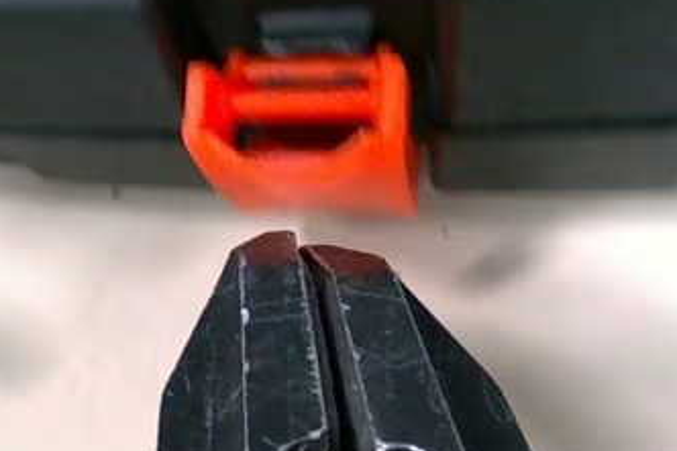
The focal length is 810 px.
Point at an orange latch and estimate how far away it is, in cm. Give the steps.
Location: (302, 135)
Edge pixels: (184, 130), (410, 130)
Apparent span = 410 − 184 = 226 px
Actual span ≈ 2.8 cm
Depth = focal length × actual span / apparent span = 810 × 2.8 / 226 = 10.0 cm
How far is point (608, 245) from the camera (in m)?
0.12
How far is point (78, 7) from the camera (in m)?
0.10
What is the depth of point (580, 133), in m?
0.11
